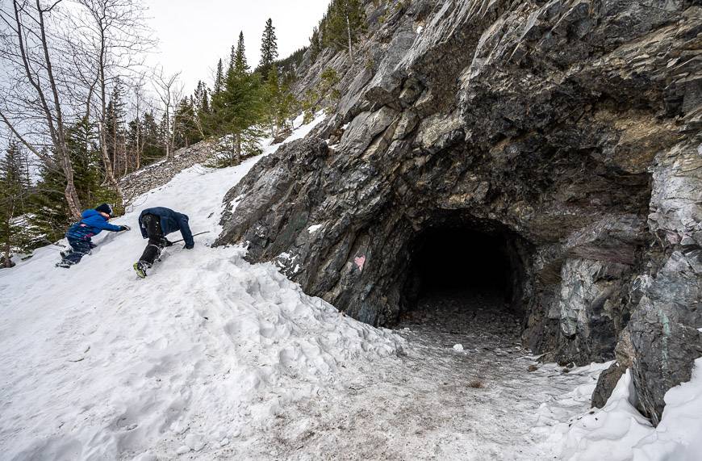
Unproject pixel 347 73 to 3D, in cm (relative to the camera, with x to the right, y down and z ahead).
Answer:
(-36, -1540, 2588)

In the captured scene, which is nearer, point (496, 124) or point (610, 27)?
point (610, 27)

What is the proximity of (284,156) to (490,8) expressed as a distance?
8.53 metres

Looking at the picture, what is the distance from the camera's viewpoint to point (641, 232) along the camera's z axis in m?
5.79

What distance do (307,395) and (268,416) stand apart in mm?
817

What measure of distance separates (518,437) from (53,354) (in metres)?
8.44

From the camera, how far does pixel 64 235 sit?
13906 millimetres

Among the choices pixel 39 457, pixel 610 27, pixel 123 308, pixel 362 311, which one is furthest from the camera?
pixel 362 311

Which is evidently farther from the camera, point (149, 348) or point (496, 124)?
point (496, 124)

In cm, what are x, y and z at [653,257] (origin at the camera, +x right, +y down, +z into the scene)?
(556, 50, 485)

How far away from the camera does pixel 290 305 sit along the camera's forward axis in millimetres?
7734

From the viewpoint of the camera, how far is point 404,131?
8891 millimetres

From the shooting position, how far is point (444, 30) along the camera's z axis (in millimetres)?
7641

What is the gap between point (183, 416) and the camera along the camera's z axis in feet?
13.9

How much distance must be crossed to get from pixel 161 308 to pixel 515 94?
10023mm

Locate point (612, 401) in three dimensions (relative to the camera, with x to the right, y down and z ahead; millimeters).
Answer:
(3863, 2531, 3912)

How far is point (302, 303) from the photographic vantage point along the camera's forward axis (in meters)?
7.89

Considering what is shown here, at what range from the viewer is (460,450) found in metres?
3.73

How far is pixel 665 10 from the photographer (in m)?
4.41

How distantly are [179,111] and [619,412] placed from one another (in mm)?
37237

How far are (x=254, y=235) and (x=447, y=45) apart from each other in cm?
856

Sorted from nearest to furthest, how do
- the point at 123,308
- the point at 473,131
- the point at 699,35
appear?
the point at 699,35
the point at 123,308
the point at 473,131

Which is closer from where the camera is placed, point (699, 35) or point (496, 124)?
point (699, 35)
